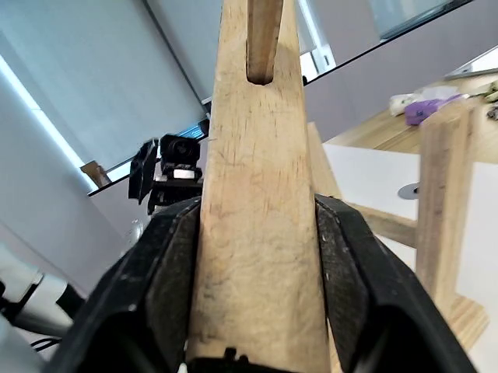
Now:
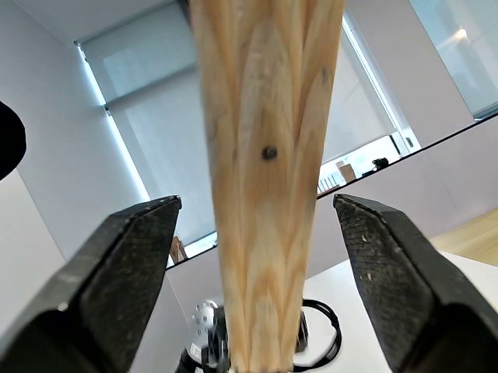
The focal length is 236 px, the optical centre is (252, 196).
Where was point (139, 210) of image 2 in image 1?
on the gripper
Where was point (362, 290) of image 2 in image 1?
on the gripper
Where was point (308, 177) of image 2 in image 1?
moved
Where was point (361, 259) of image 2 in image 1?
on the gripper
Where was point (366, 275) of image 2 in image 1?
on the gripper
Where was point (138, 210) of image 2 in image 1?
on the gripper
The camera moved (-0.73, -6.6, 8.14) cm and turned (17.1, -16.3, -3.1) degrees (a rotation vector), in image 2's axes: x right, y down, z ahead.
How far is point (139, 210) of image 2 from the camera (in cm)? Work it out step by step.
In image 1: it moves with the camera, so can't triangulate
Estimated depth ~ 7.6 cm
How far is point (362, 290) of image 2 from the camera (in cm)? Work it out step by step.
In image 1: it moves with the camera, so can't triangulate
Estimated depth ~ 7.9 cm
